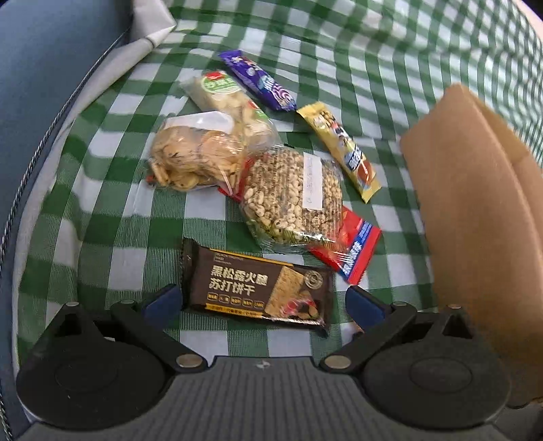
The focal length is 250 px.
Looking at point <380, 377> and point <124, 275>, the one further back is point <124, 275>.
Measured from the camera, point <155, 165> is 0.183 m away.
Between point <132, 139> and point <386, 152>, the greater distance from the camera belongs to point <386, 152>.
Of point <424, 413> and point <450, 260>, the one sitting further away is point <450, 260>.
